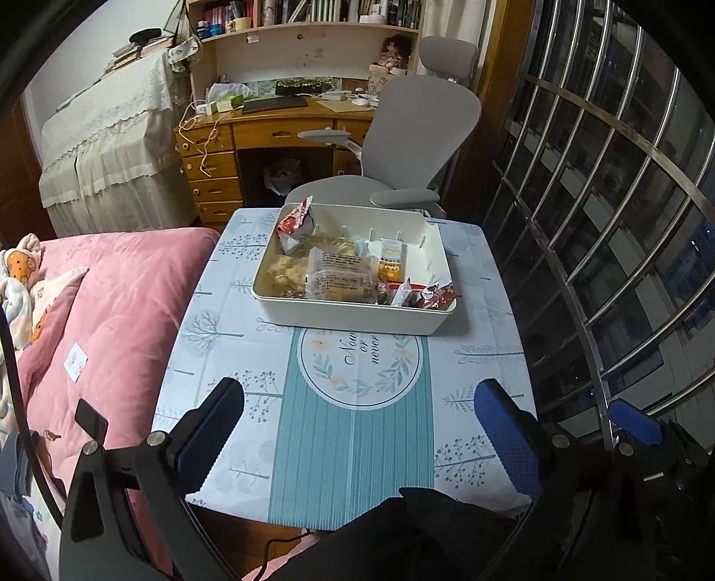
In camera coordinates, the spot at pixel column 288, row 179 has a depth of 164.8 centimetres.
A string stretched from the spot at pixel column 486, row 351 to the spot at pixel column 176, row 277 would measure 82.6 centimetres.
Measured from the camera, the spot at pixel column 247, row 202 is 148.1 centimetres away.
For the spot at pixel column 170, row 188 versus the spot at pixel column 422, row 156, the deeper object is the spot at pixel column 170, row 188.
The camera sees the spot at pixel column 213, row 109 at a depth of 108.1 centimetres.
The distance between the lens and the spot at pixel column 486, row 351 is 45.6 centimetres.
